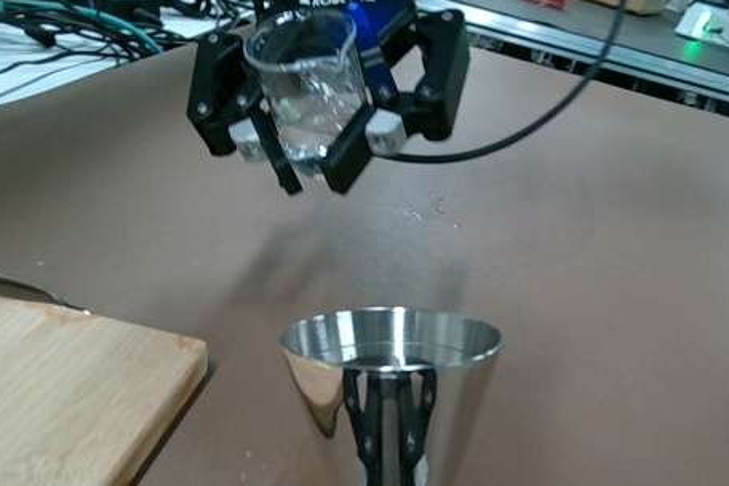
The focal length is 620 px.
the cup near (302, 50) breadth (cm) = 4.1
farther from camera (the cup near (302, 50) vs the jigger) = cup
